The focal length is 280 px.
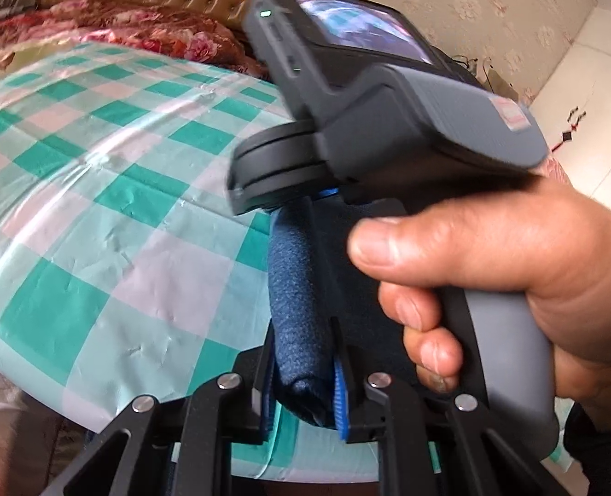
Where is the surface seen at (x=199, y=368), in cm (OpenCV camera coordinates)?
(-5.1, 5.8, 12.1)

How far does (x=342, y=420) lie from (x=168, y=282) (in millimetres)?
118

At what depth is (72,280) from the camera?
11.5cm

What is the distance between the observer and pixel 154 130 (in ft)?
0.776

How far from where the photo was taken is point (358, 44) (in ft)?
0.232

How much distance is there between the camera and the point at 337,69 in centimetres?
7.0

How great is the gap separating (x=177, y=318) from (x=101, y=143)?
186 millimetres

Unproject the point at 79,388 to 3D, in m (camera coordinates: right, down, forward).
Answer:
(-0.101, 0.062, 0.085)

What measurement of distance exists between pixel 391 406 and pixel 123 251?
6.18 inches

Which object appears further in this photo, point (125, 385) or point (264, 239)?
point (264, 239)

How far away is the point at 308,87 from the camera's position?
77mm

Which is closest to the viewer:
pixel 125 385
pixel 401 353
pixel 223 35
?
pixel 125 385

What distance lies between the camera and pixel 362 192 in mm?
74

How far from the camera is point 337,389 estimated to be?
82mm

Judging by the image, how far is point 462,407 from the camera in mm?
62

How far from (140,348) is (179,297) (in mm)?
37

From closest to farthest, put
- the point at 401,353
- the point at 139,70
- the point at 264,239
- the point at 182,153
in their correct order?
the point at 401,353
the point at 264,239
the point at 182,153
the point at 139,70

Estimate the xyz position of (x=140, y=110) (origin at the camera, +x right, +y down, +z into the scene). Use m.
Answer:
(-0.186, -0.158, 0.255)

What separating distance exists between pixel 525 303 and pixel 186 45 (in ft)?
3.271

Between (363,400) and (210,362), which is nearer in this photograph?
(363,400)

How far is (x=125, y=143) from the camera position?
205mm

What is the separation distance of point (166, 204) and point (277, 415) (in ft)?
0.499

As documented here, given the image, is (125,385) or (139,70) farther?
(139,70)
